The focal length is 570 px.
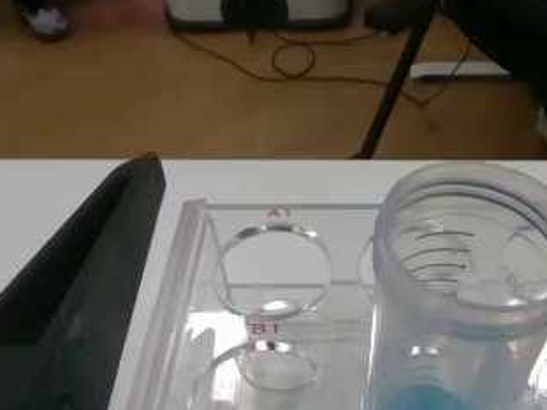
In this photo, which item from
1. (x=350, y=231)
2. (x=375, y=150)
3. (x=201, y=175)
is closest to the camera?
(x=350, y=231)

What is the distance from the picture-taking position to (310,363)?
7.46 inches

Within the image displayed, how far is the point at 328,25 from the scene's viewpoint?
1.738 meters

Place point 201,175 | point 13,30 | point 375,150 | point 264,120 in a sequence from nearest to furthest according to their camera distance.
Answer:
point 201,175 < point 375,150 < point 264,120 < point 13,30

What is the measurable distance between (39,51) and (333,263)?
5.864 feet

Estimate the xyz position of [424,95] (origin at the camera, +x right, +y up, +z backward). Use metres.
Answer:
(0.402, 0.289, -1.465)

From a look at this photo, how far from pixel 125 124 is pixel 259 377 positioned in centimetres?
138.3

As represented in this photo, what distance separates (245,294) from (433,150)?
3.901ft

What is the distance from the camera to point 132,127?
4.856 ft

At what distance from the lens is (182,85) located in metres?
1.599

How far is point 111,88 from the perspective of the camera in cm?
161.2

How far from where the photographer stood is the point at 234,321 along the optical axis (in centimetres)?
20.5

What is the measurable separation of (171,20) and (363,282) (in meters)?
1.720

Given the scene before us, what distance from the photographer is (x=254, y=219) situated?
24.2 cm

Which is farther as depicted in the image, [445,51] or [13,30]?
[13,30]

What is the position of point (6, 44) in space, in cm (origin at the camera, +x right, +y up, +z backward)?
(-81.7, 49.5, -183.5)

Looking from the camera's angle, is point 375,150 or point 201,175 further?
point 375,150

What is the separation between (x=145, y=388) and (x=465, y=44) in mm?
1634

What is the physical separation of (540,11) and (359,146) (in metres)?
0.645

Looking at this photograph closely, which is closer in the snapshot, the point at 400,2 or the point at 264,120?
the point at 264,120

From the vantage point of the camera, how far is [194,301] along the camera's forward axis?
0.217 metres

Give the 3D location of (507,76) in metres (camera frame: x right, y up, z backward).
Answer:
(0.641, 0.351, -1.487)

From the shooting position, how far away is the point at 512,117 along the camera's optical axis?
1.381m
